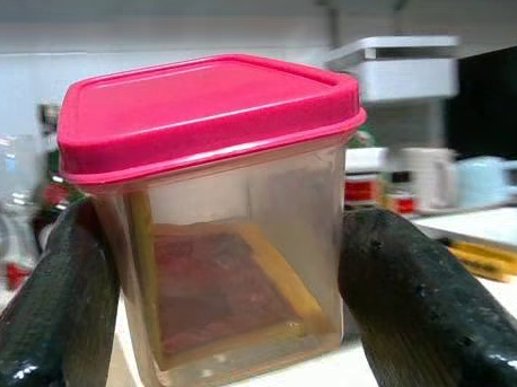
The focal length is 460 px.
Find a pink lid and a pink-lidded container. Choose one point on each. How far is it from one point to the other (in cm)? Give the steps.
Pink lid: at (164, 119), depth ≈ 7.9 cm
Pink-lidded container: at (207, 160), depth ≈ 7.7 cm
Gap across the image ≈ 1.0 cm
Depth gap = 7.9 - 7.7 = 0.2 cm
Distance = sqrt(gap across the image^2 + depth gap^2) = sqrt(1.0^2 + 0.2^2) = 1.0 cm
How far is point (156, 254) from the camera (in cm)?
8.9
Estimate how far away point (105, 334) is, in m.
0.08
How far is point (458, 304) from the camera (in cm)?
6.2
